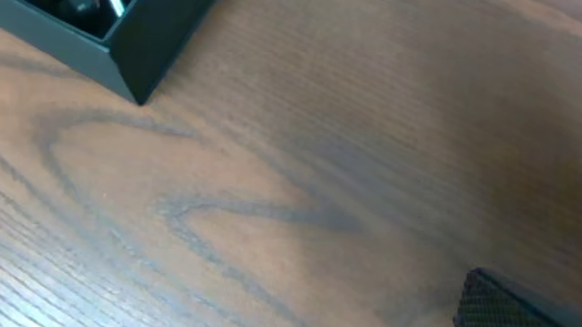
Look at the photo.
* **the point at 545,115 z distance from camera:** 0.33m
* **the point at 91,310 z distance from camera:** 0.27m
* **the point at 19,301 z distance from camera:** 0.27m
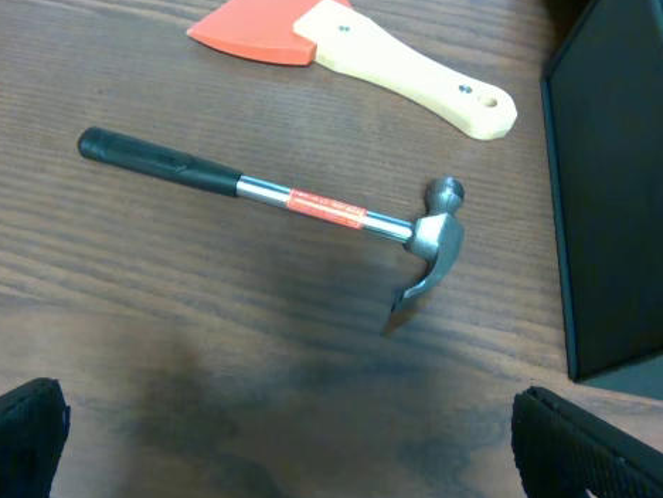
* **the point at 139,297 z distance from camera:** 0.19m
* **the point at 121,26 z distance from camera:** 0.26m
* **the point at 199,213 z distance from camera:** 0.21m
